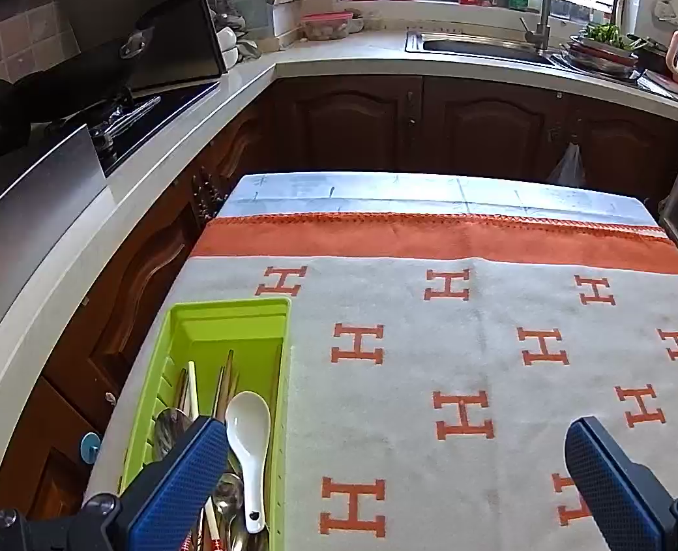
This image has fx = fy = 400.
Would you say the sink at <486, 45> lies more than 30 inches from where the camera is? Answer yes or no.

Yes

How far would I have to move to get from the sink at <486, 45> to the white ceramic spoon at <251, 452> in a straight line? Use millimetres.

1276 millimetres or so.

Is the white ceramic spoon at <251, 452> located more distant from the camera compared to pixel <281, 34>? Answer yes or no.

No

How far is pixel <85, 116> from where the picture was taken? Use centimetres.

I'd estimate 63.7 centimetres.

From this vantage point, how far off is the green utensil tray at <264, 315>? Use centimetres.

Close to 35.3 centimetres.

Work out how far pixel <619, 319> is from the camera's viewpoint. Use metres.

The camera is 0.348 metres from pixel <619, 319>.

